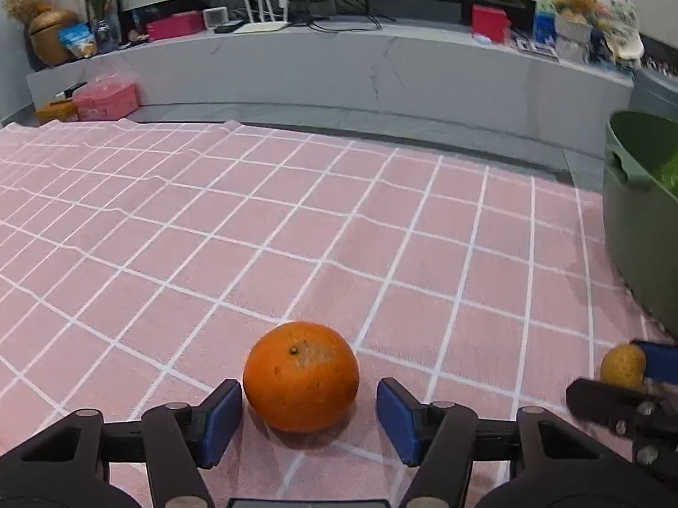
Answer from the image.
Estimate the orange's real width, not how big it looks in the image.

4.2cm, roughly.

